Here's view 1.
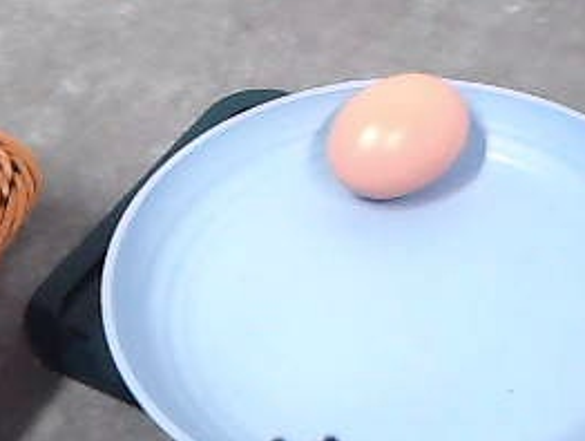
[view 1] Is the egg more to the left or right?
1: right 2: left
1
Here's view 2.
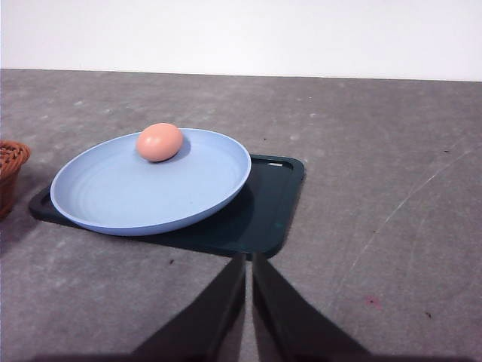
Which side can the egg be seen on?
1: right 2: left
2
